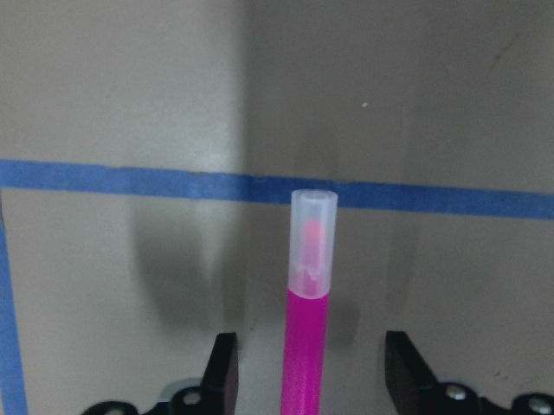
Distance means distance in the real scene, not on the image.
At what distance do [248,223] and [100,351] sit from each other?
0.287 ft

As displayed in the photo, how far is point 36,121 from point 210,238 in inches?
3.06

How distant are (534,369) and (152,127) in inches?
7.68

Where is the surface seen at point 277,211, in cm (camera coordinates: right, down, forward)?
(-0.1, 0.2, 16.0)

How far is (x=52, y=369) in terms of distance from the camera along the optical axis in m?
0.175

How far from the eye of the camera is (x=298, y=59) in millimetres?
146

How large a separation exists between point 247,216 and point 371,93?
0.220ft

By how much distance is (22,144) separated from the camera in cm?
15.0

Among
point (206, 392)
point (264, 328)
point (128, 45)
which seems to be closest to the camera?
point (206, 392)

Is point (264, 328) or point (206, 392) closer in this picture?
point (206, 392)

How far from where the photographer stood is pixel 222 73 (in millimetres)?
146

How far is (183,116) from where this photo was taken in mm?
150

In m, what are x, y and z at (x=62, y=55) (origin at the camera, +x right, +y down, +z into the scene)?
(-0.078, -0.054, 0.143)

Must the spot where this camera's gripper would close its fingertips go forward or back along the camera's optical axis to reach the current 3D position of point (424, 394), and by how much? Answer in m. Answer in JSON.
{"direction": "back", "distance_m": 0.046}

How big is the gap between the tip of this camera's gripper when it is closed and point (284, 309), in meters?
0.021

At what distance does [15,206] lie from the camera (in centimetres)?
15.5

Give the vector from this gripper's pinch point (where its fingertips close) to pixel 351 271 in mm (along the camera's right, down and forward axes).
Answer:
(17, -32, 5)

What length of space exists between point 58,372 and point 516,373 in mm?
204

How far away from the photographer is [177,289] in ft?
0.551

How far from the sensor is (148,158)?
154mm

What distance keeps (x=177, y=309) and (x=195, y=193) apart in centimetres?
5.2

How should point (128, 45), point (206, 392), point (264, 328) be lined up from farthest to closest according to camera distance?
point (264, 328), point (128, 45), point (206, 392)

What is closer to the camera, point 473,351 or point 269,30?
point 269,30

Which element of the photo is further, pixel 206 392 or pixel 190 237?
pixel 190 237

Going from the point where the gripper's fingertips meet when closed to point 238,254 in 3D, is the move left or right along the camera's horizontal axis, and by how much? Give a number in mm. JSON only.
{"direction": "left", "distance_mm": 29}

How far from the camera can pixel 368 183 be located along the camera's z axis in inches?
6.18

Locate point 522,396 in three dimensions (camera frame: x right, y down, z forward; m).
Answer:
(0.064, 0.051, 0.106)
